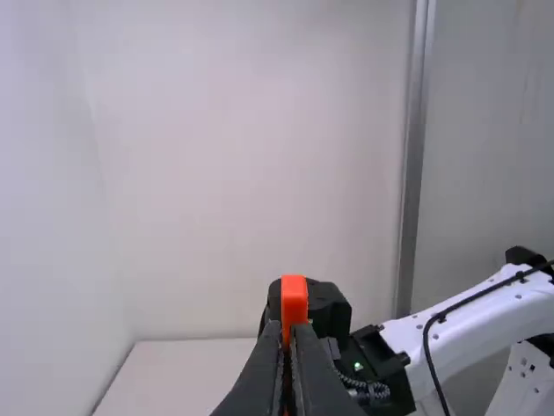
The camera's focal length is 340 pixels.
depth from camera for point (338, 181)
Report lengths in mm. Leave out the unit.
880
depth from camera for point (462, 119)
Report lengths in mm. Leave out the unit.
812
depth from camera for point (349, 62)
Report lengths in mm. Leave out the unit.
796
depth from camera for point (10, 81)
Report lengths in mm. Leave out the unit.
631
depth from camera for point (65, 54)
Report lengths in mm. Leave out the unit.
789
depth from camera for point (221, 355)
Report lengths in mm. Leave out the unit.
952
